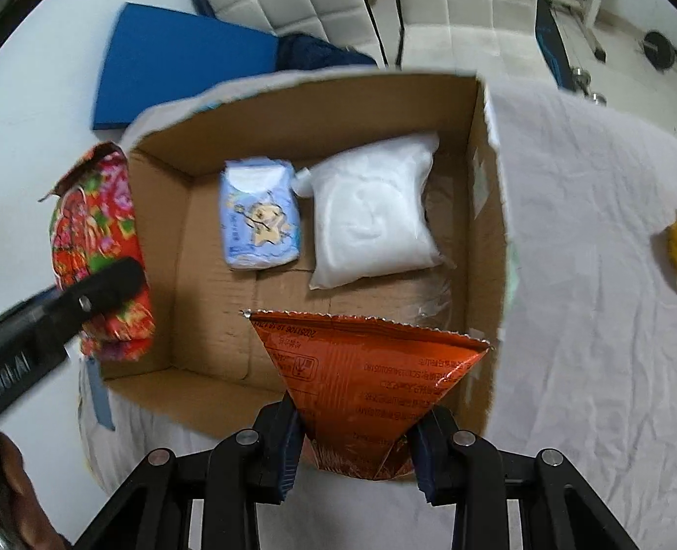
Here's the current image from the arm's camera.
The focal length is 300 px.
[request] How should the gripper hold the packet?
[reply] Gently, so it doesn't crush or tear
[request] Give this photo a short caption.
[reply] Robot gripper holding an orange packet
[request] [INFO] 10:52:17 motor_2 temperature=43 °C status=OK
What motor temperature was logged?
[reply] The logged temperature of motor_2 was 43 °C.
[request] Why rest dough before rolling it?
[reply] Resting relaxes the gluten, so the dough rolls out more easily without springing back.
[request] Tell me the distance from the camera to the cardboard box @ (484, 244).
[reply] 18 centimeters.
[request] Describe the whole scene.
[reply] A black gripper holds a shiny orange-red packet over an open cardboard box on a pale cloth. Inside the box are a blue pack with a cartoon bear and a white plastic-wrapped bundle. Another black gripper on the left holds a colorful floral item.
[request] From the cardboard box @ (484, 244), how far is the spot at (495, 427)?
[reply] 16 centimeters.
